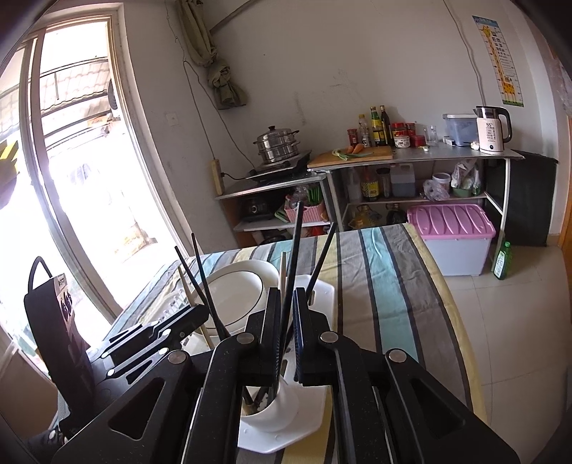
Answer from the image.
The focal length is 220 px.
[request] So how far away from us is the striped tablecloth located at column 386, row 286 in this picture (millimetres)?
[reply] about 324 millimetres
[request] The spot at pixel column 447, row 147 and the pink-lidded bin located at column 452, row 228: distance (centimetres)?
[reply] about 45.0 centimetres
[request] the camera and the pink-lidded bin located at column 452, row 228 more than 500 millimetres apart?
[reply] yes
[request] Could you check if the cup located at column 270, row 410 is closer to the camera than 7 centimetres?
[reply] no
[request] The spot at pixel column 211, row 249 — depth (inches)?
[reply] about 54.3 inches
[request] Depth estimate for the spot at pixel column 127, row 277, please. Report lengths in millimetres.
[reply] about 2383 millimetres
